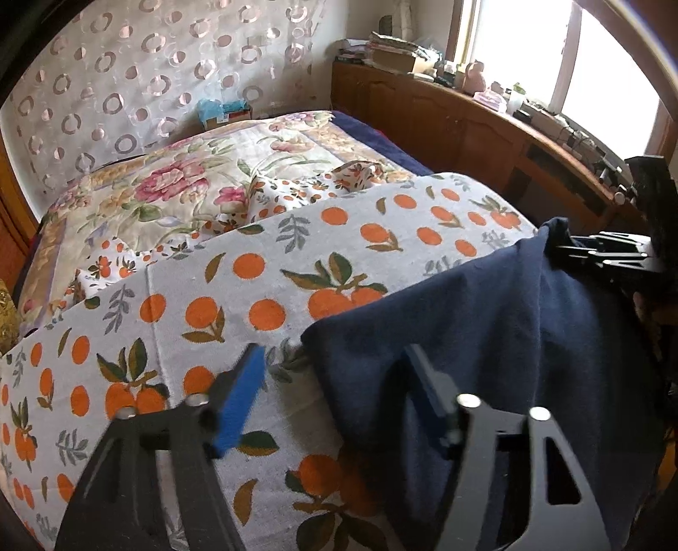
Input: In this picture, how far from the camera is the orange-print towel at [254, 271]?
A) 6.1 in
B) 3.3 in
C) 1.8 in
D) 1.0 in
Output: A) 6.1 in
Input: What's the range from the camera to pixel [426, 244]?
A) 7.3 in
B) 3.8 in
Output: A) 7.3 in
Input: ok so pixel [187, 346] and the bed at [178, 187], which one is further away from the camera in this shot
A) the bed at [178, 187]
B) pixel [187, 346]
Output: A) the bed at [178, 187]
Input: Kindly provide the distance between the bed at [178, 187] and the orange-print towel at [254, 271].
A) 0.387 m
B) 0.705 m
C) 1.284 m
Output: B) 0.705 m
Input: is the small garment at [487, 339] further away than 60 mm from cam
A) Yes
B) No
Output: A) Yes
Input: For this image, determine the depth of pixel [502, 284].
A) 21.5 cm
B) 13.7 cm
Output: B) 13.7 cm
